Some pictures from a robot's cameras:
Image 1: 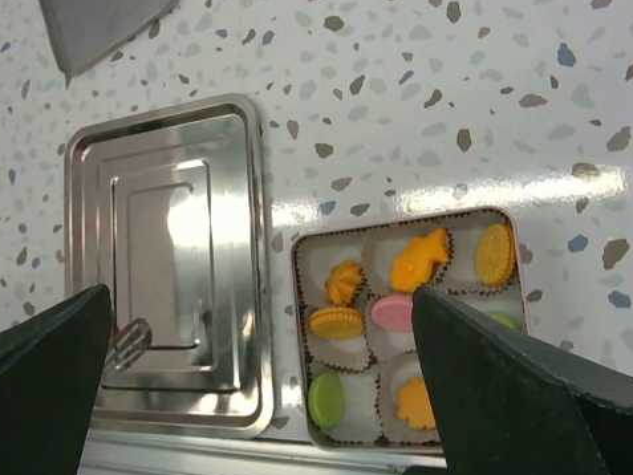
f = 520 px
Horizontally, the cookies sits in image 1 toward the right.
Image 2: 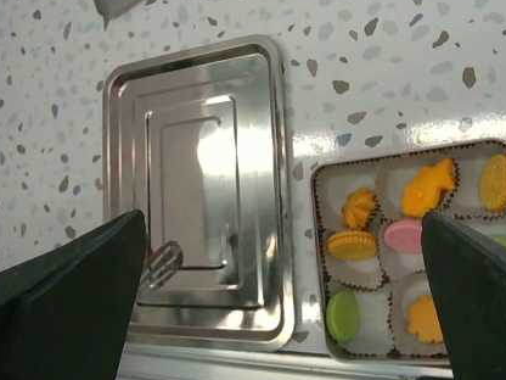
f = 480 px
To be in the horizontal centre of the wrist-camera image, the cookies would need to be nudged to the left.
